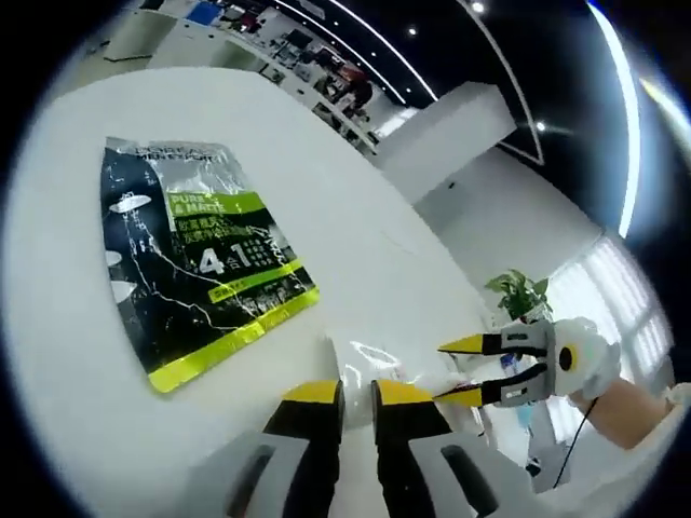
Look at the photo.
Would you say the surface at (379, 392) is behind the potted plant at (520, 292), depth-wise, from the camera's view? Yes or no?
No.
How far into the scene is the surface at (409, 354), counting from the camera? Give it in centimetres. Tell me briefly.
20.4 cm or so.
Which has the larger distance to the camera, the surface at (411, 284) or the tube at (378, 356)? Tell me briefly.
I think the surface at (411, 284).
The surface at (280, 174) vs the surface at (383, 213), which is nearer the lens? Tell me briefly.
Going with the surface at (280, 174).
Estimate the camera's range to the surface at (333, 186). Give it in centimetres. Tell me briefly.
Looks like 30.7 cm.
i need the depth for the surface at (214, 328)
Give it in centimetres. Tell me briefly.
The surface at (214, 328) sits about 8.3 cm away.
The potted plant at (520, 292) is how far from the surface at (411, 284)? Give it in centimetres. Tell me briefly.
About 84.1 cm.
